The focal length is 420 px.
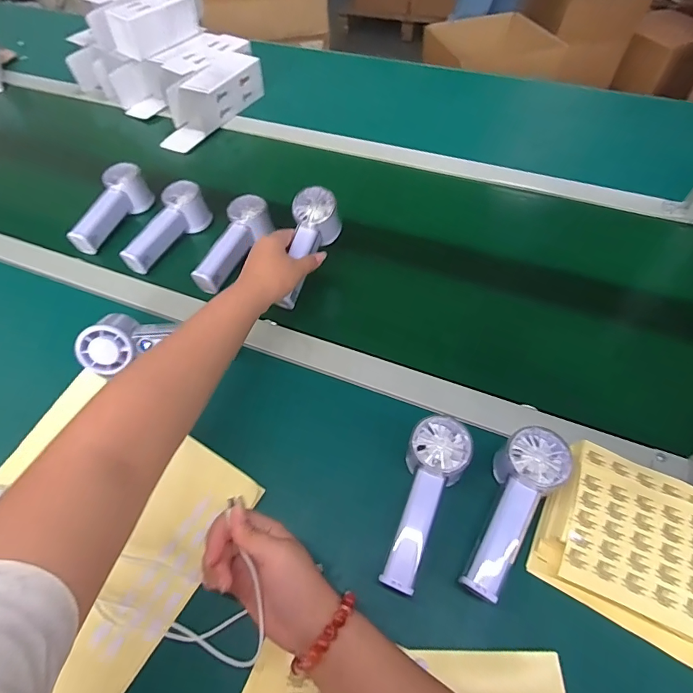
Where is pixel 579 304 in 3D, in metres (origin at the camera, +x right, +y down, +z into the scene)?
(0.473, -0.086, 0.854)

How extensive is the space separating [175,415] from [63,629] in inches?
5.97

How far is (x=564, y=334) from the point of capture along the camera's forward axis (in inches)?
34.47

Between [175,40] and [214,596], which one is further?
[175,40]

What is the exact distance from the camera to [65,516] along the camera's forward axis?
26.8 centimetres

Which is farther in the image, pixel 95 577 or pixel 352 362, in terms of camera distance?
pixel 352 362

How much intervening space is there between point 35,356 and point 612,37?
2.642 metres

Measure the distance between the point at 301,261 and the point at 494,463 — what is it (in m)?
0.310

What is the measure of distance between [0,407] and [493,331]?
41.63 inches

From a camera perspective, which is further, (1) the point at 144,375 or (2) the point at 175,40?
(2) the point at 175,40

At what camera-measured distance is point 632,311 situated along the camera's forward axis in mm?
755

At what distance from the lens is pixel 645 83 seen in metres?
1.986

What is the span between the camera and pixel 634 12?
6.127ft

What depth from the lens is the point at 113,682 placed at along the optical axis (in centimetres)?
33.7

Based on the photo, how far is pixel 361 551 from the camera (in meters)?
0.398

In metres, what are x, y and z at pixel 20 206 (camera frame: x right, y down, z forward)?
(-0.924, -0.396, 1.191)

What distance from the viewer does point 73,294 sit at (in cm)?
92.1

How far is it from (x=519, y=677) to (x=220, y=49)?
1102 mm

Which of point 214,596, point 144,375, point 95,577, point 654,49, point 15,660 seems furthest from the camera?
point 654,49

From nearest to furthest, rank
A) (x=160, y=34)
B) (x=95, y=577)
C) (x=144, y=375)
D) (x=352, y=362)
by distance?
(x=95, y=577) → (x=144, y=375) → (x=352, y=362) → (x=160, y=34)

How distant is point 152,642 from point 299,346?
0.317 metres

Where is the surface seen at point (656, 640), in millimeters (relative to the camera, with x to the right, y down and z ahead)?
(256, 243, 348)

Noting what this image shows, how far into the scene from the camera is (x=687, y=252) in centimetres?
67.7
